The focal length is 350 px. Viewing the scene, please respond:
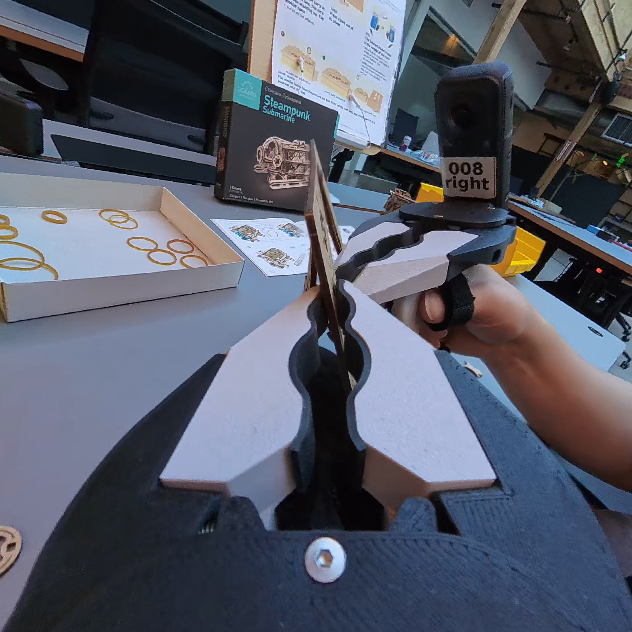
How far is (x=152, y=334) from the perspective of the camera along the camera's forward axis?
280mm

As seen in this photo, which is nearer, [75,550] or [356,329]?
[75,550]

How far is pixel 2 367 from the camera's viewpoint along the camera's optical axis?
218 millimetres

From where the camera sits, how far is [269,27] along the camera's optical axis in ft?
1.772

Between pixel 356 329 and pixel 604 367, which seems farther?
pixel 604 367

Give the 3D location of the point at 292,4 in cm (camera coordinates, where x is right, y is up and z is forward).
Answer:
(-3.2, 48.3, 54.6)

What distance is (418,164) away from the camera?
9.068 feet

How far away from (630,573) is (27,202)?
0.605m

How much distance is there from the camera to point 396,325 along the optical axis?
0.105 metres

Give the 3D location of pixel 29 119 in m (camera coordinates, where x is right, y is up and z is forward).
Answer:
(-0.323, 0.224, 0.420)

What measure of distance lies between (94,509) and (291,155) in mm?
588

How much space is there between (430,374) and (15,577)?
185mm

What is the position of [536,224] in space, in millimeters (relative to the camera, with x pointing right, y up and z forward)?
(1213, 497, 1824)

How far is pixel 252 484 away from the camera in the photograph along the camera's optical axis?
0.067m

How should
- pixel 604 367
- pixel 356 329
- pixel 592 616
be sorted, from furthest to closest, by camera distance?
pixel 604 367, pixel 356 329, pixel 592 616

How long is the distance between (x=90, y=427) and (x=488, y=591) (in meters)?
0.221

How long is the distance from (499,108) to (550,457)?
0.686 ft

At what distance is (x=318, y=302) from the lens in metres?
0.120

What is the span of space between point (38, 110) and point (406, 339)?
528 millimetres

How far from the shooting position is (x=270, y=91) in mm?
510

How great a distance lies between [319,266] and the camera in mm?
118

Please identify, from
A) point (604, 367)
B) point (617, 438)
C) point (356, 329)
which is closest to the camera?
point (356, 329)
